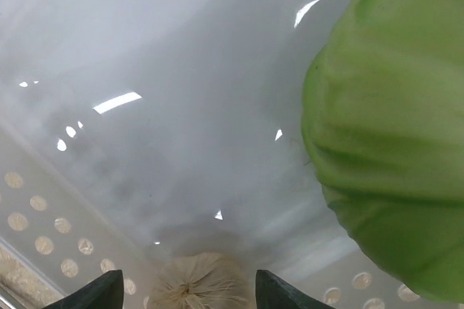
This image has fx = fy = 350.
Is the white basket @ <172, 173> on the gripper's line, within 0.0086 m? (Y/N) N
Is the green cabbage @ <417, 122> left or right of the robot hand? right
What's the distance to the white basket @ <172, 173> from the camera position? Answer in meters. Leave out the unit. 0.168
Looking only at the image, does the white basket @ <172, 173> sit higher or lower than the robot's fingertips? higher
